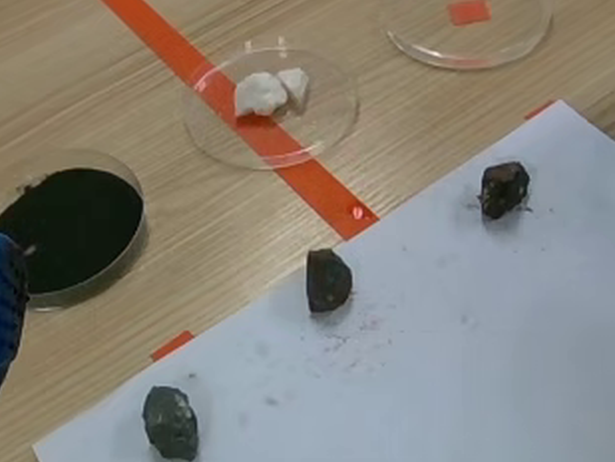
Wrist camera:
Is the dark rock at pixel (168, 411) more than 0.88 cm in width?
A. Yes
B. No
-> A
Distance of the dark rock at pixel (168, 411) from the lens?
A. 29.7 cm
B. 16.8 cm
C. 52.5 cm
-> A
